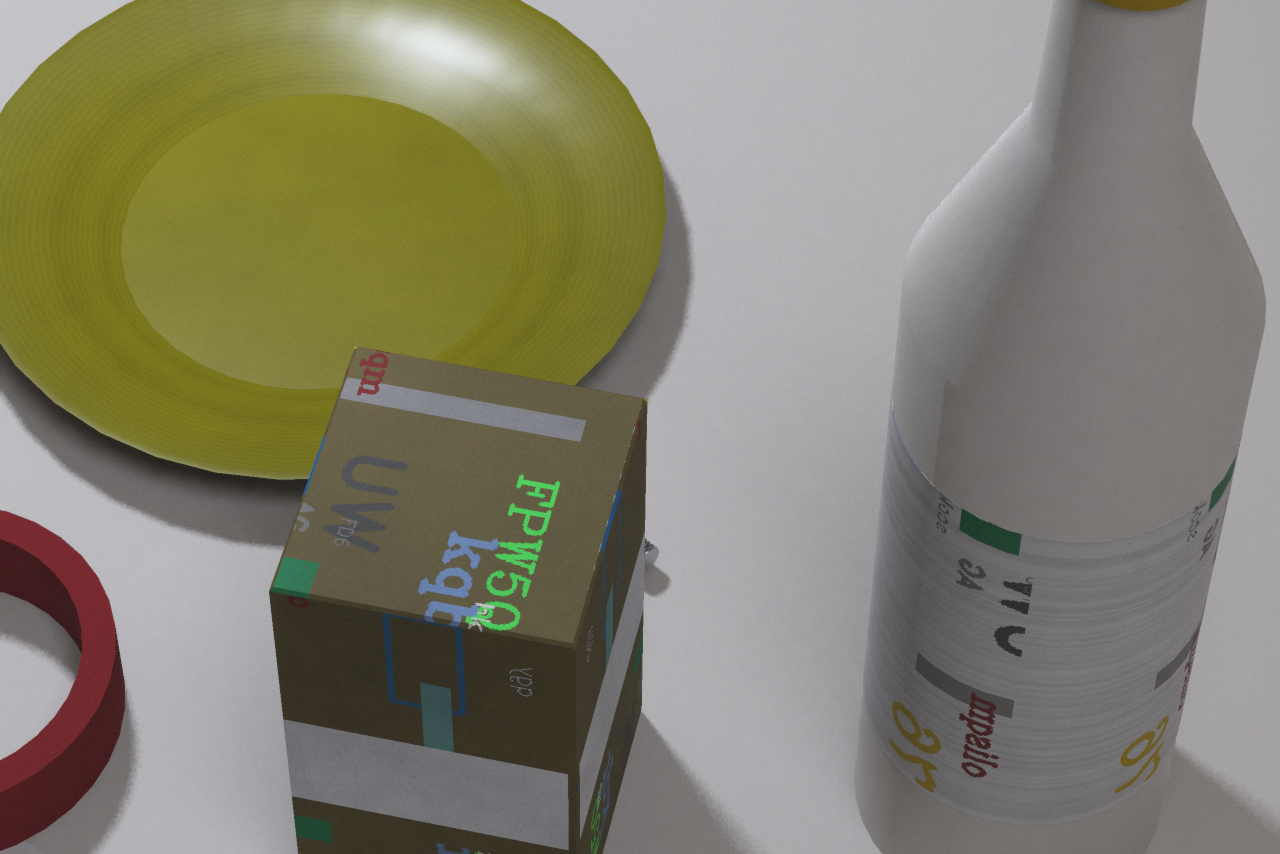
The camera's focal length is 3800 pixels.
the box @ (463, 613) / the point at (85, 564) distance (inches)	6.5
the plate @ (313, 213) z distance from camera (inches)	41.3
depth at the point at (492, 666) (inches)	32.5
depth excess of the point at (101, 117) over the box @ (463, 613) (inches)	9.6
